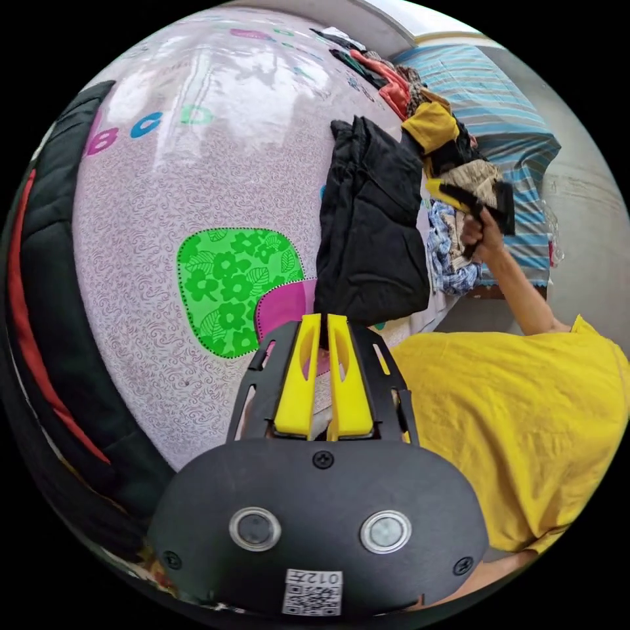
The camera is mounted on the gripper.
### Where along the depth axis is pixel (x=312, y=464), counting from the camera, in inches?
I'd estimate 1.8 in.

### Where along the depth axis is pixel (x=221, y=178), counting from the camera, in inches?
I'd estimate 4.9 in.

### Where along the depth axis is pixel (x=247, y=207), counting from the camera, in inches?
I'd estimate 5.7 in.

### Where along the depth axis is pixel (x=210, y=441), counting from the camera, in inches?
I'd estimate 4.9 in.

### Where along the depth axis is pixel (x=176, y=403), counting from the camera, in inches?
I'd estimate 4.3 in.

